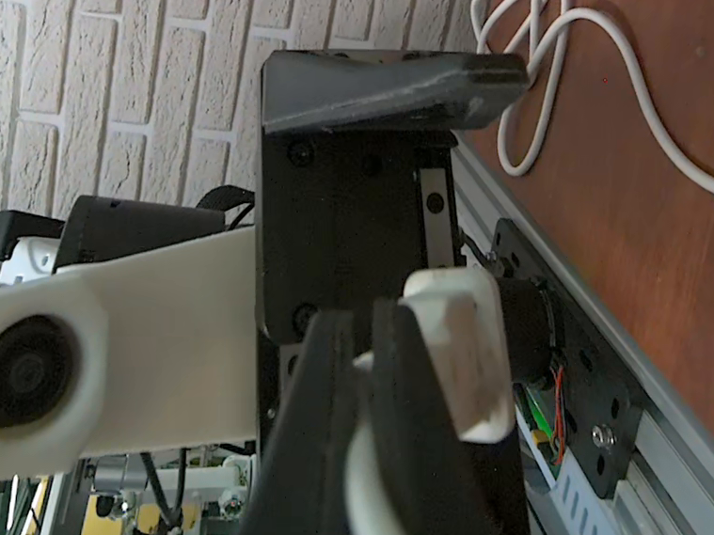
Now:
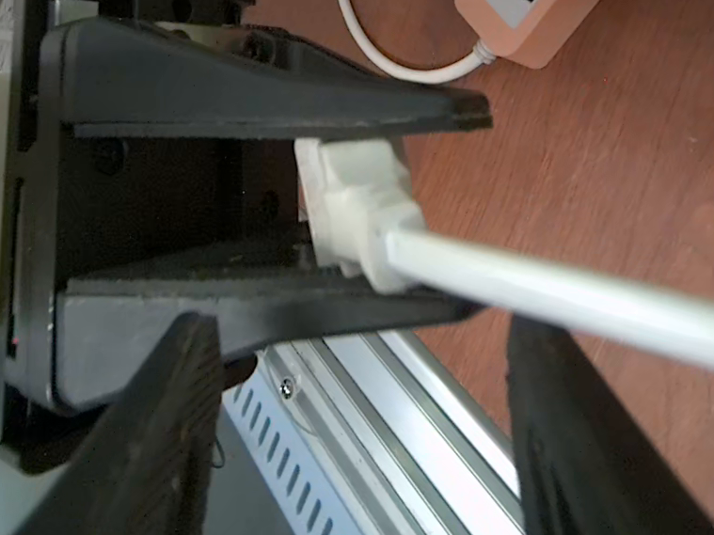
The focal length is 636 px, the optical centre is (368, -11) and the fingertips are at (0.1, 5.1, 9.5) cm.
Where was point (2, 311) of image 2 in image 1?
[262, 419]
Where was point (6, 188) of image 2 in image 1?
[257, 326]
